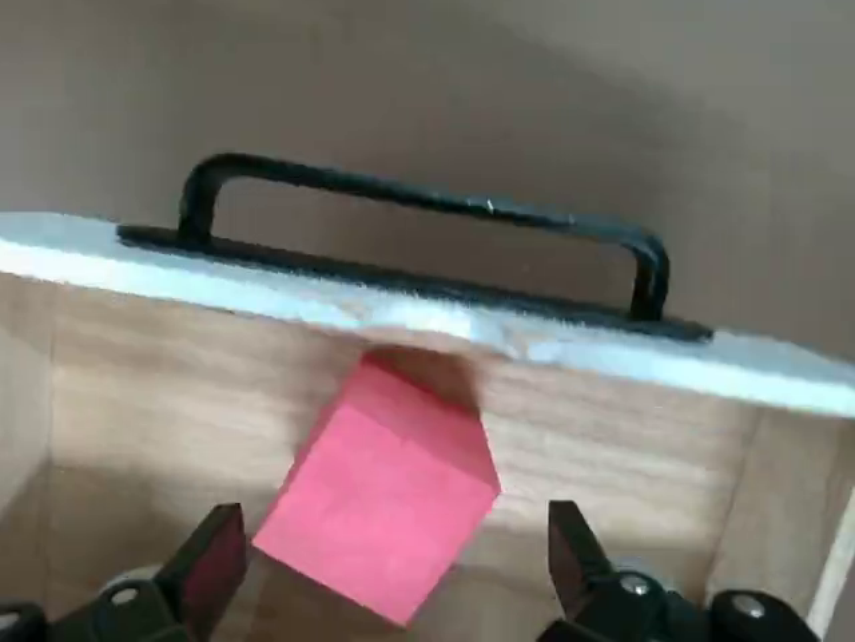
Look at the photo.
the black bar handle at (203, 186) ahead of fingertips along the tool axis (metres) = 0.03
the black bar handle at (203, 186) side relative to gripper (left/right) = left
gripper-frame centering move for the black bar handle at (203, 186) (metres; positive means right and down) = -0.07, -0.10
